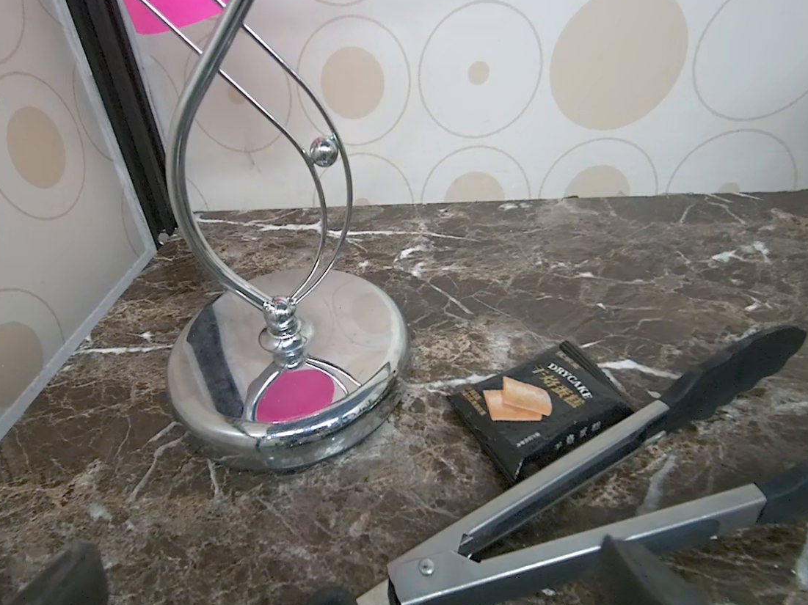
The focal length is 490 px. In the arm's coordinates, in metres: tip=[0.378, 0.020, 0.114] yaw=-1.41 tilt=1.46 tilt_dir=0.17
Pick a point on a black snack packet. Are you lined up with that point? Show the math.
Black snack packet: pixel (588, 405)
Where the gripper would land if it went straight down: below the image
Offset right in the image ≈ 0.106 m
Offset up in the image ≈ 0.117 m
Image right, in the arm's axes = (cos(yaw), sin(yaw)) = (cos(-1.41), sin(-1.41)) = (0.160, -0.987)
Image up, in the arm's axes = (-sin(yaw), cos(yaw)) = (0.987, 0.160)
Move = offset right × image right + offset up × image up = 0.106 × (0.160, -0.987) + 0.117 × (0.987, 0.160) = (0.132, -0.086) m
Target = tip + move = (0.378, 0.020) + (0.132, -0.086) = (0.510, -0.066) m
Length of the move = √(0.132² + (-0.086)²) = 0.158 m
Lined up (within 0.02 m)? 0.158 ≥ 0.02, so no
